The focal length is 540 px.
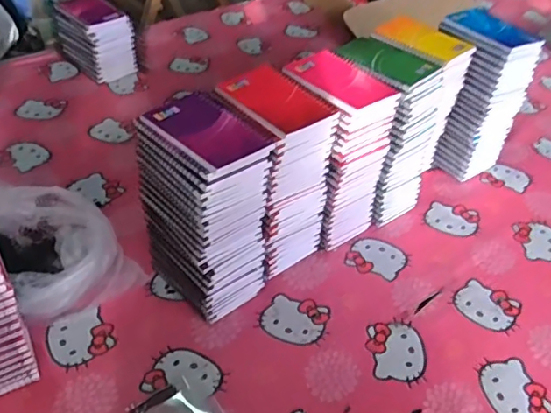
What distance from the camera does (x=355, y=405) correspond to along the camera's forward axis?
0.612 metres

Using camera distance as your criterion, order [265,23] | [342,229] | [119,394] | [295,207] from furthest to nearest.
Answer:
[265,23]
[342,229]
[295,207]
[119,394]

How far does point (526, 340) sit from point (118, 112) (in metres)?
0.794

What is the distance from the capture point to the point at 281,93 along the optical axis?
0.652m

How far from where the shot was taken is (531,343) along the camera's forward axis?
0.687 metres

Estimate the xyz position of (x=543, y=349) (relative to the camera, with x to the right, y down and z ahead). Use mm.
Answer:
(338, 181, 679)

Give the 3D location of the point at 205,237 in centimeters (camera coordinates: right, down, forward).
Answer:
(-7.7, 3.4, 59.6)

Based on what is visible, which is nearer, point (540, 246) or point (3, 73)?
point (540, 246)

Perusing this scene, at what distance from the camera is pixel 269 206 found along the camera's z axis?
0.649 meters

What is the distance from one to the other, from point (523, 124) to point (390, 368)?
2.233 ft

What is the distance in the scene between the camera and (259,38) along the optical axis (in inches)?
52.47

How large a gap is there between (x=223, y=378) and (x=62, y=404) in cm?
17.6

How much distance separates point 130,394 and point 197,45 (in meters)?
0.903

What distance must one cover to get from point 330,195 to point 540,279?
0.331 metres

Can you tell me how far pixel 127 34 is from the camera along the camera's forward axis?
1.108 meters

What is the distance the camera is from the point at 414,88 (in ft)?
2.283

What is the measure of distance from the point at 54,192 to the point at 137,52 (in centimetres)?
47.5

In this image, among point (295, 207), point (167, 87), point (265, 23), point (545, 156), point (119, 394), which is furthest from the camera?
point (265, 23)

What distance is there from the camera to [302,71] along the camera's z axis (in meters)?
0.693

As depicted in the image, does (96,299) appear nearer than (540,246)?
Yes

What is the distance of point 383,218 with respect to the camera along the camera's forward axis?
32.51 inches

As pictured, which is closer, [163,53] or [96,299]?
[96,299]

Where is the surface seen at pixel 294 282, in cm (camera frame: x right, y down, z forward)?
(2.6, 10.4, 74.3)
